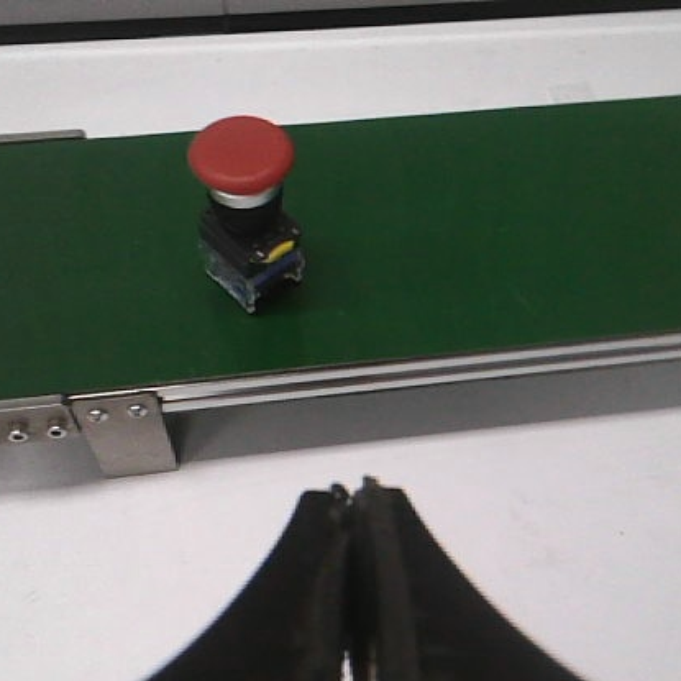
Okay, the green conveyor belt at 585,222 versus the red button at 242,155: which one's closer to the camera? red button
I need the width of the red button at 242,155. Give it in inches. 1.5
